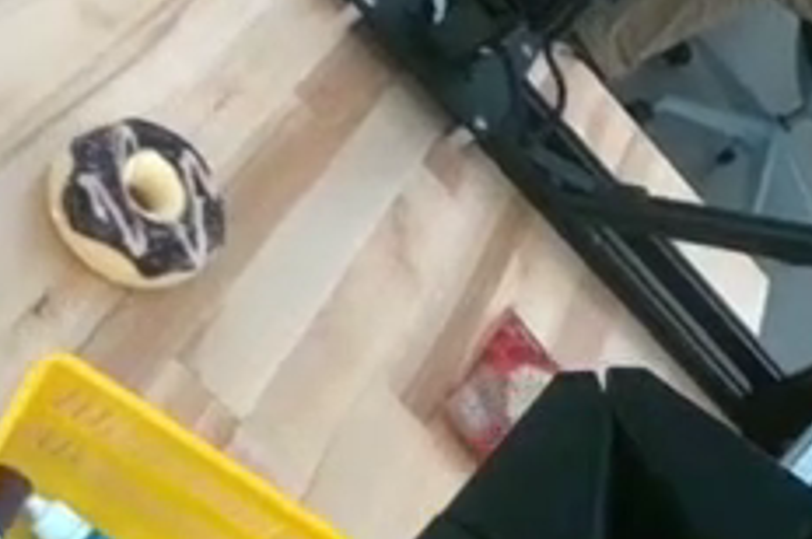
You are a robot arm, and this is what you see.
Query: If the photo were mistakenly rotated 180 degrees and then flipped left-to-right, which side of centre would the donut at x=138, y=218 be on, left or right?
Result: left
Query: Which side edge of the image, left or right, would the donut reach first if pushed sideways along the shortest route out?
Result: left
